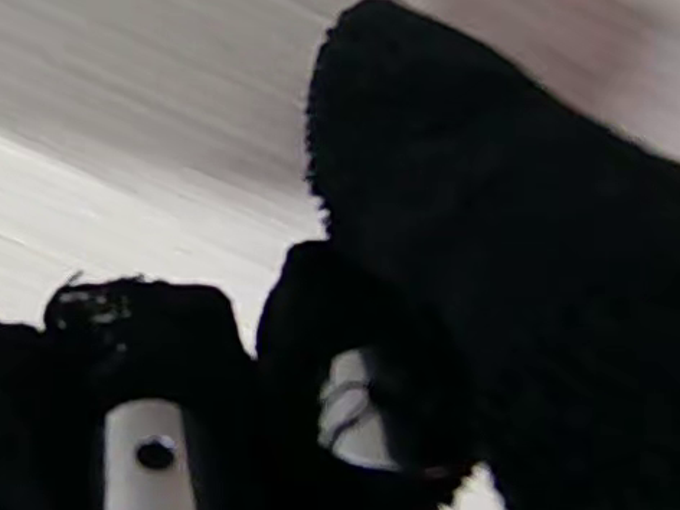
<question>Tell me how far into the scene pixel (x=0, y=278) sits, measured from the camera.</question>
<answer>16.1 centimetres.</answer>
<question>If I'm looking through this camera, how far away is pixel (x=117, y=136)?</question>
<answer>12.2 centimetres.</answer>
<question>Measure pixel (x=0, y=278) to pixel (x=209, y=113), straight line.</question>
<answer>7.4 centimetres.</answer>
